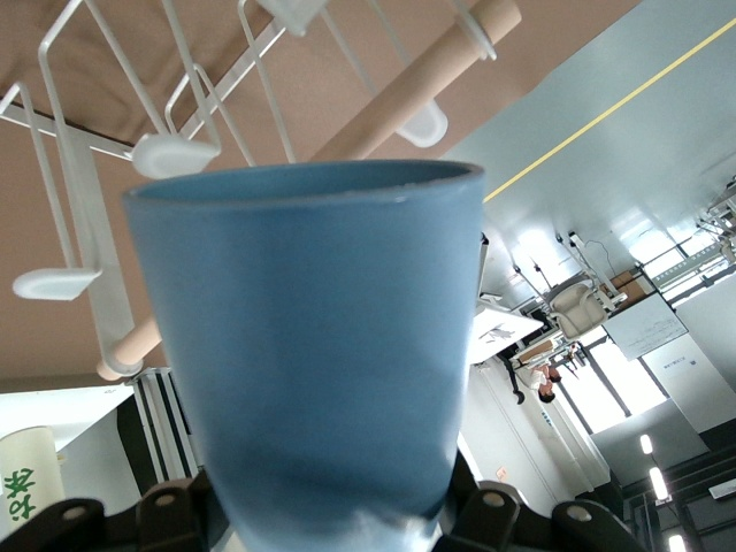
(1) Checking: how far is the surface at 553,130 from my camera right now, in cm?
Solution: 216.3 centimetres
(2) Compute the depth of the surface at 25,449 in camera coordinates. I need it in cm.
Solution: 68.7 centimetres
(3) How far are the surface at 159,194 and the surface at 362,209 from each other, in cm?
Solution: 5.9 centimetres
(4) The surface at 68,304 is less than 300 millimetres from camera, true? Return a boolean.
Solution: false
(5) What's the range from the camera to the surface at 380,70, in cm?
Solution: 37.9 centimetres
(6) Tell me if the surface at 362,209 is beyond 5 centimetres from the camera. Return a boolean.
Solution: true
